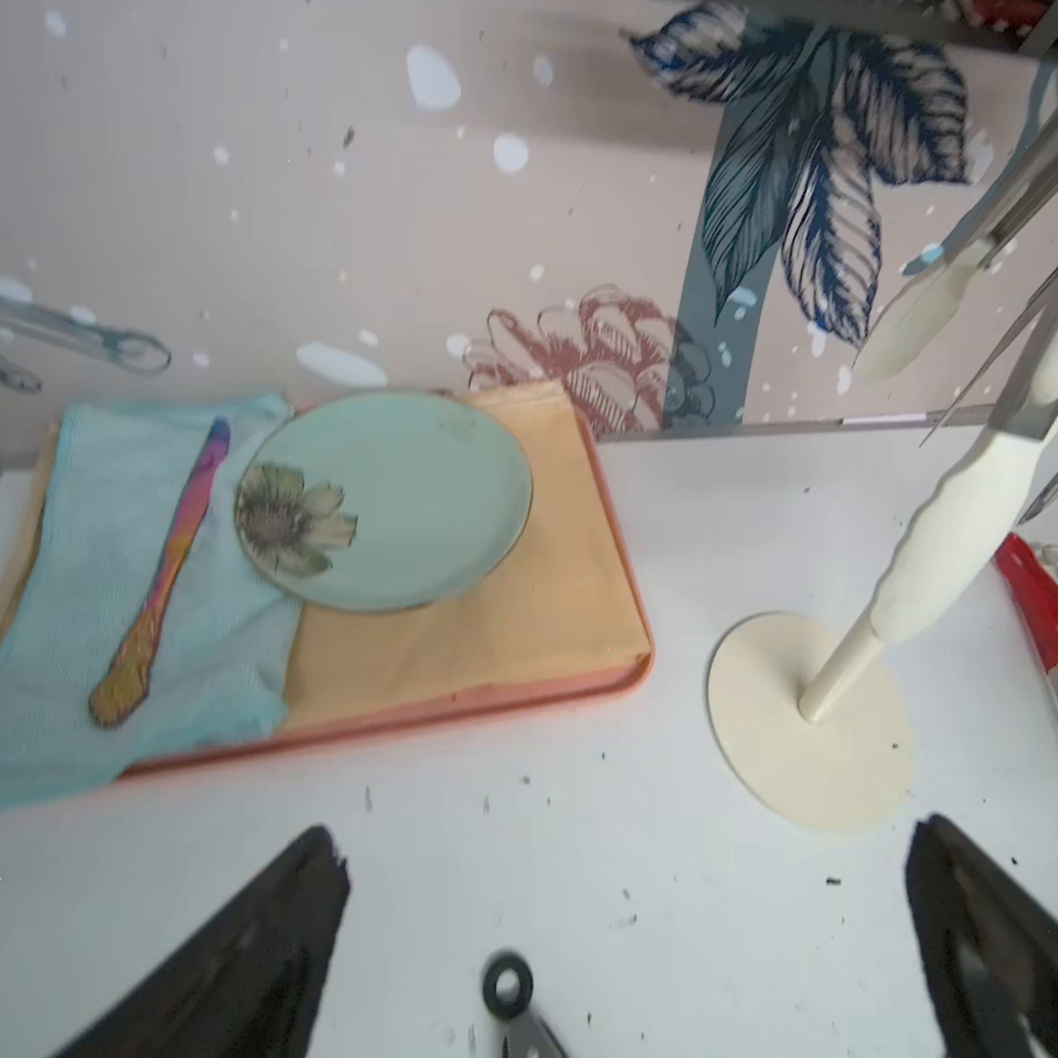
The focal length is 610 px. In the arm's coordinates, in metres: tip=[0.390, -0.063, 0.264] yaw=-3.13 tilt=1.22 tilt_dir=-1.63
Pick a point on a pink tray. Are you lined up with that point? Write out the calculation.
Pink tray: at (595, 689)
Where the gripper would land, going straight down: (514, 1016)
Error right in the picture: about 0.034 m
Error up in the picture: about 0.153 m
Picture right, in the arm's axes = (cos(yaw), sin(yaw)) = (cos(-3.13), sin(-3.13)) = (-1.000, -0.012)
Picture up, in the arm's axes = (-sin(yaw), cos(yaw)) = (0.012, -1.000)
Move = error right * picture right + error up * picture up = 0.034 * (-1.000, -0.012) + 0.153 * (0.012, -1.000) = (-0.032, -0.153) m
Goal = tip + move = (0.390, -0.063) + (-0.032, -0.153) = (0.358, -0.216) m
Length of the move = sqrt((-0.032)^2 + (-0.153)^2) = 0.156 m
Lined up (within 0.02 m)? 0.156 >= 0.02, so no
